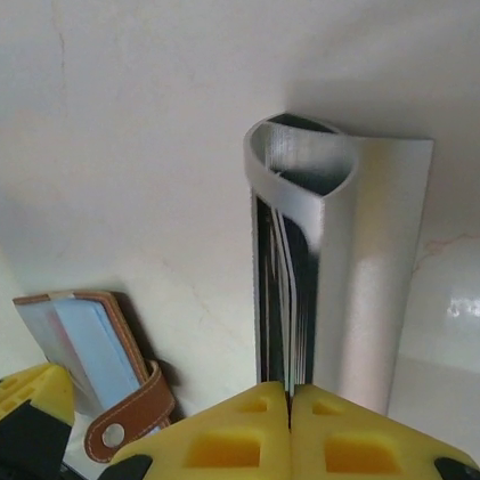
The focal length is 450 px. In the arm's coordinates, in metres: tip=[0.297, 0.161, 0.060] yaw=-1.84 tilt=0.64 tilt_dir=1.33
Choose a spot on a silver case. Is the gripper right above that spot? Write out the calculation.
Silver case: pixel (368, 281)
Spot straight below the gripper: (386, 307)
Error right in the picture ~ -0.005 m
Error up in the picture ~ 0.007 m
Picture right, in the arm's axes = (cos(yaw), sin(yaw)) = (cos(-1.84), sin(-1.84)) = (-0.266, -0.964)
Picture up, in the arm's axes = (-sin(yaw), cos(yaw)) = (0.964, -0.266)
Move = error right * picture right + error up * picture up = -0.005 * (-0.266, -0.964) + 0.007 * (0.964, -0.266) = (0.008, 0.003) m
New position = tip + move = (0.297, 0.161) + (0.008, 0.003) = (0.305, 0.164) m
Length of the move = sqrt(0.008**2 + 0.003**2) = 0.009 m
Lined up (within 0.02 m)? 0.009 < 0.02, so yes
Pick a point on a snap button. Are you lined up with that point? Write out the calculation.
Snap button: pixel (113, 434)
Spot straight below the gripper: (386, 307)
Error right in the picture ~ -0.108 m
Error up in the picture ~ -0.098 m
Picture right, in the arm's axes = (cos(yaw), sin(yaw)) = (cos(-1.84), sin(-1.84)) = (-0.266, -0.964)
Picture up, in the arm's axes = (-sin(yaw), cos(yaw)) = (0.964, -0.266)
Move = error right * picture right + error up * picture up = -0.108 * (-0.266, -0.964) + (-0.098) * (0.964, -0.266) = (-0.066, 0.130) m
New position = tip + move = (0.297, 0.161) + (-0.066, 0.130) = (0.231, 0.291) m
Length of the move = sqrt((-0.066)**2 + 0.130**2) = 0.146 m
Lined up (within 0.02 m)? 0.146 >= 0.02, so no
